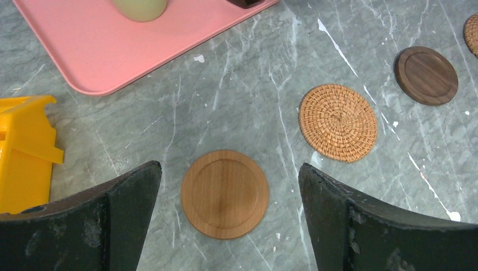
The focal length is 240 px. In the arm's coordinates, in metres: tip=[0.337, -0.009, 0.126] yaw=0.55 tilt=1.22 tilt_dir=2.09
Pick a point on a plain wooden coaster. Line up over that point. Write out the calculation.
Plain wooden coaster: at (224, 193)
Where the gripper would land: (222, 188)
Gap right in the picture ≈ 0.004 m
Gap up in the picture ≈ -0.006 m
Picture right, in the arm's axes = (cos(yaw), sin(yaw)) = (cos(0.55), sin(0.55)) = (0.853, 0.523)
Picture up, in the arm's axes = (-sin(yaw), cos(yaw)) = (-0.523, 0.853)
Move = gap right * picture right + gap up * picture up = 0.004 * (0.853, 0.523) + (-0.006) * (-0.523, 0.853) = (0.007, -0.003) m
Goal = tip + move = (0.337, -0.009) + (0.007, -0.003) = (0.344, -0.012) m
Length of the move = sqrt(0.007^2 + (-0.003)^2) = 0.008 m
Lined up before moving (within 0.02 m)? 0.008 < 0.02, so yes
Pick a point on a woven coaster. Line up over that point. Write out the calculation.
Woven coaster: at (337, 122)
Where the gripper would land: (222, 188)
Gap right in the picture ≈ 0.136 m
Gap up in the picture ≈ 0.081 m
Picture right, in the arm's axes = (cos(yaw), sin(yaw)) = (cos(0.55), sin(0.55)) = (0.853, 0.523)
Picture up, in the arm's axes = (-sin(yaw), cos(yaw)) = (-0.523, 0.853)
Move = gap right * picture right + gap up * picture up = 0.136 * (0.853, 0.523) + 0.081 * (-0.523, 0.853) = (0.074, 0.140) m
Goal = tip + move = (0.337, -0.009) + (0.074, 0.140) = (0.411, 0.131) m
Length of the move = sqrt(0.074^2 + 0.140^2) = 0.158 m
Lined up before moving (within 0.02 m)? 0.158 >= 0.02, so no
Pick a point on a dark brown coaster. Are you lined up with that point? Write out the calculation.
Dark brown coaster: at (426, 75)
Where the gripper would land: (222, 188)
Gap right in the picture ≈ 0.274 m
Gap up in the picture ≈ 0.157 m
Picture right, in the arm's axes = (cos(yaw), sin(yaw)) = (cos(0.55), sin(0.55)) = (0.853, 0.523)
Picture up, in the arm's axes = (-sin(yaw), cos(yaw)) = (-0.523, 0.853)
Move = gap right * picture right + gap up * picture up = 0.274 * (0.853, 0.523) + 0.157 * (-0.523, 0.853) = (0.152, 0.277) m
Goal = tip + move = (0.337, -0.009) + (0.152, 0.277) = (0.489, 0.268) m
Length of the move = sqrt(0.152^2 + 0.277^2) = 0.316 m
Lined up (within 0.02 m)? 0.316 >= 0.02, so no
